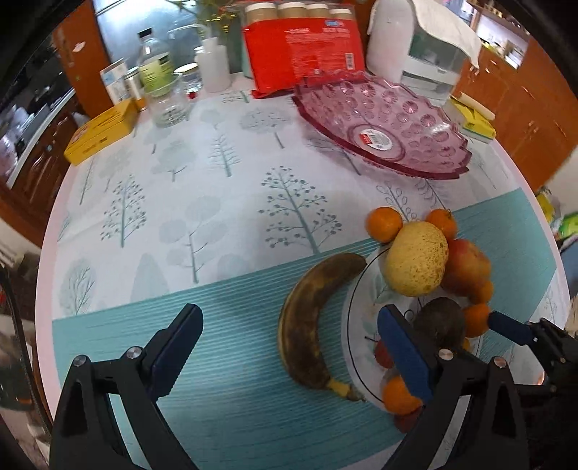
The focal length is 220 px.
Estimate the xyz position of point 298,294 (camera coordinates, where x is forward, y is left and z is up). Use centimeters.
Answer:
(18.1, -0.9, -4.1)

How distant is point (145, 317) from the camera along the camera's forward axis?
19.4cm

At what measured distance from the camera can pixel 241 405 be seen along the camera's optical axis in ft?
0.54

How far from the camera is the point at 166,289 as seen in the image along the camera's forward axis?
208 mm

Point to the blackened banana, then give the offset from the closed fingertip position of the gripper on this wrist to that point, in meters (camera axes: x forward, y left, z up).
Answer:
(311, 322), offset (0.044, -0.020, -0.029)

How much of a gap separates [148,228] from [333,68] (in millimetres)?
449

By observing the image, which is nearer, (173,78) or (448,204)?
(448,204)

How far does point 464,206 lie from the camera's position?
0.871 feet

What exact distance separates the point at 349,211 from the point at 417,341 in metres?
0.20

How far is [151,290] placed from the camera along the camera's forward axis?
20.6 cm

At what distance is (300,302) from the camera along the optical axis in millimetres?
178

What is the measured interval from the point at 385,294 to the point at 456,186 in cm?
24.4

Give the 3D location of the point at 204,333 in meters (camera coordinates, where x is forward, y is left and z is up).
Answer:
(0.192, 0.080, -0.085)

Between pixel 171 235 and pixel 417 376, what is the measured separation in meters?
0.26

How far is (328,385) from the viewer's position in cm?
16.3

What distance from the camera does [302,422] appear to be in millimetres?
158

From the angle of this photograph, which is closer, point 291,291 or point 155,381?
point 155,381

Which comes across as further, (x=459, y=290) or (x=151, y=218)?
(x=151, y=218)
